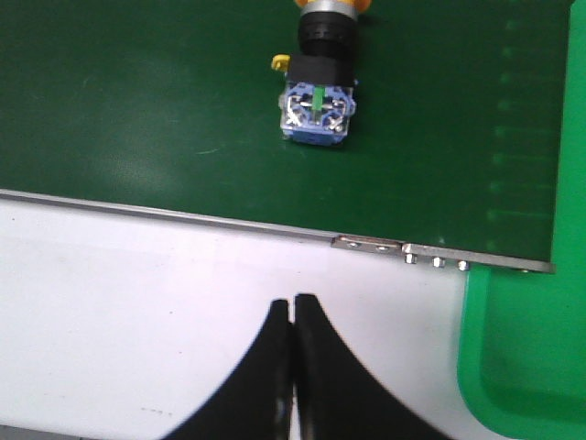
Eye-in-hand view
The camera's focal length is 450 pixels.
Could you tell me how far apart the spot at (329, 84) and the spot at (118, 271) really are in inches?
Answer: ~6.9 inches
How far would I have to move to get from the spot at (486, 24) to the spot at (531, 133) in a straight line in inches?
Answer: ~2.5 inches
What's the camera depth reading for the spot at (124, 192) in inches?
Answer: ~9.1 inches
